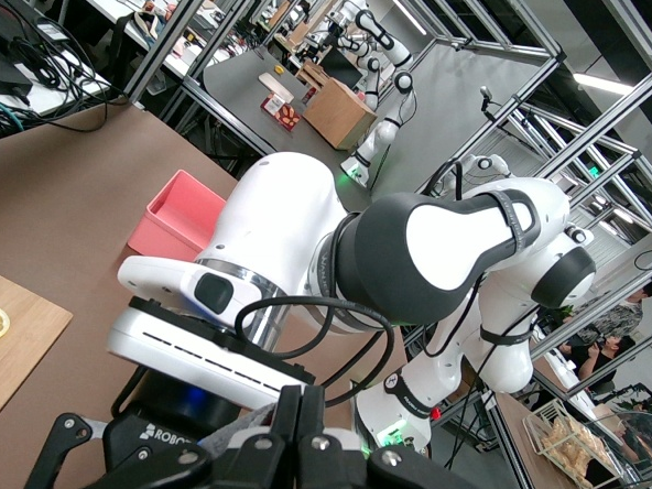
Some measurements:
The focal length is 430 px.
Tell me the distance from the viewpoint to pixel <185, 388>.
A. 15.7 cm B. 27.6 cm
B
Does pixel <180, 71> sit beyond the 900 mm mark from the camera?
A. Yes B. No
A
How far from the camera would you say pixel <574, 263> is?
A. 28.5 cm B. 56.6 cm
B
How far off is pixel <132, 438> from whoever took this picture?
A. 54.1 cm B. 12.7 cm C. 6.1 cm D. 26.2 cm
D
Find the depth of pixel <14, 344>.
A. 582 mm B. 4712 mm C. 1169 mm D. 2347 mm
A
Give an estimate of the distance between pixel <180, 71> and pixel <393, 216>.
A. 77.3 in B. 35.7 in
A
